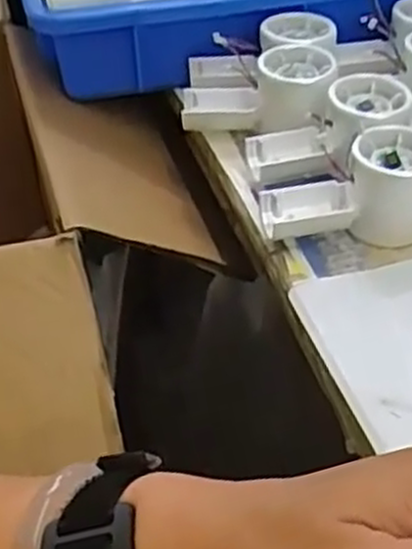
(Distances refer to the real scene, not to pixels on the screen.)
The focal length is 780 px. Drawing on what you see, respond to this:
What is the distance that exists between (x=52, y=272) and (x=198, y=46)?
248 millimetres

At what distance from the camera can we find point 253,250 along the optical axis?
1.745ft

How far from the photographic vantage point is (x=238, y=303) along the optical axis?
1.11m

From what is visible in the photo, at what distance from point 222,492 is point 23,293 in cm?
27.0

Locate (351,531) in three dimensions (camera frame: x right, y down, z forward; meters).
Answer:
(0.038, 0.067, 0.196)

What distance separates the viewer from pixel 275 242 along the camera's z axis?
50.8 cm

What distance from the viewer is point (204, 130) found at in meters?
0.60

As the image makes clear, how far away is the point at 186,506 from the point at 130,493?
0.02 metres

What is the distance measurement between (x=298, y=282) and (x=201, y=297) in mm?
637

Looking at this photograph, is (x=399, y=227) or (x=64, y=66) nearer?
(x=399, y=227)

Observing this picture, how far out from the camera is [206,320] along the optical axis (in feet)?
3.67

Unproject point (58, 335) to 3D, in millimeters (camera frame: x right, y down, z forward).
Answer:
(-89, 37, 479)

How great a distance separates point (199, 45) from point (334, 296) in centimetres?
26.3

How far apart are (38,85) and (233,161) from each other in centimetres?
18.3

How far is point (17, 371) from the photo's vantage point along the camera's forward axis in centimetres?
47.4

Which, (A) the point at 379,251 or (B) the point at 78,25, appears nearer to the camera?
(A) the point at 379,251

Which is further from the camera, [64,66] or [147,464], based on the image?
[64,66]

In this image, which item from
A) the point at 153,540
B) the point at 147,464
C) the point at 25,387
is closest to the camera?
the point at 153,540

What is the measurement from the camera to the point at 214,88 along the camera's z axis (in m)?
0.61

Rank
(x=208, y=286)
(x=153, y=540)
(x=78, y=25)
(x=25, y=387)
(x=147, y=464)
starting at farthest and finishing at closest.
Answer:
(x=208, y=286)
(x=78, y=25)
(x=25, y=387)
(x=147, y=464)
(x=153, y=540)

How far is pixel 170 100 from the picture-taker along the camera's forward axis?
68.5 cm

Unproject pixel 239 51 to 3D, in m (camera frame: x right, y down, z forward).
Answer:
(0.027, -0.175, 0.637)

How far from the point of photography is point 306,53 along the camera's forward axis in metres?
0.58
